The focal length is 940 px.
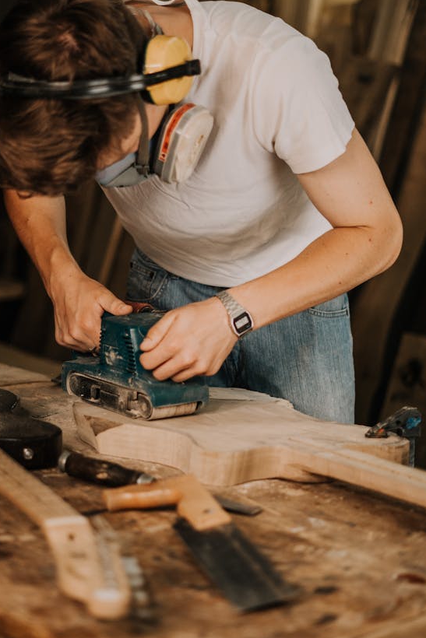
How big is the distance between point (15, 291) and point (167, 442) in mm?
4180

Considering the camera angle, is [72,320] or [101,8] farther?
[72,320]

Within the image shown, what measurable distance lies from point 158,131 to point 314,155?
0.96 feet

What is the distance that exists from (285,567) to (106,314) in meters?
0.79

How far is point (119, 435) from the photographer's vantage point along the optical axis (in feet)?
5.44

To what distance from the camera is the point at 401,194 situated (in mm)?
4205

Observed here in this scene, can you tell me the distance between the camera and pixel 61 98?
149cm

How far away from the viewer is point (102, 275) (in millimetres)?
5065

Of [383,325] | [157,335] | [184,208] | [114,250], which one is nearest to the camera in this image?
[157,335]

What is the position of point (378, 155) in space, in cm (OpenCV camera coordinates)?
(76, -75, 429)

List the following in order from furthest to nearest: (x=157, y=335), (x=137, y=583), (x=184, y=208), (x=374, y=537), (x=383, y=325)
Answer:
(x=383, y=325), (x=184, y=208), (x=157, y=335), (x=374, y=537), (x=137, y=583)

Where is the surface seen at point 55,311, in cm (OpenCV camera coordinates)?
(-34, -2, 203)

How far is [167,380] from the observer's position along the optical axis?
5.76ft

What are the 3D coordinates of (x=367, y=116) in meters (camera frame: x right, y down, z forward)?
(0.70, -0.92, 4.24)

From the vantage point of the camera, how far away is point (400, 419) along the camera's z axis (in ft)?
5.72

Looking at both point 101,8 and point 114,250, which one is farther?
point 114,250

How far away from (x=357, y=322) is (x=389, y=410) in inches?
17.0

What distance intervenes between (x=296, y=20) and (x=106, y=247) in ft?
5.13

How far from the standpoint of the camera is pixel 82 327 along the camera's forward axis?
197 cm

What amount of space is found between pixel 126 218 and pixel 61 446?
2.42 feet

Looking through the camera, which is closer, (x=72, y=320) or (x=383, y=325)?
(x=72, y=320)

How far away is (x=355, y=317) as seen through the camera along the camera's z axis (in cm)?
426

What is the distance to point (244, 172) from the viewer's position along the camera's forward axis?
6.35 feet
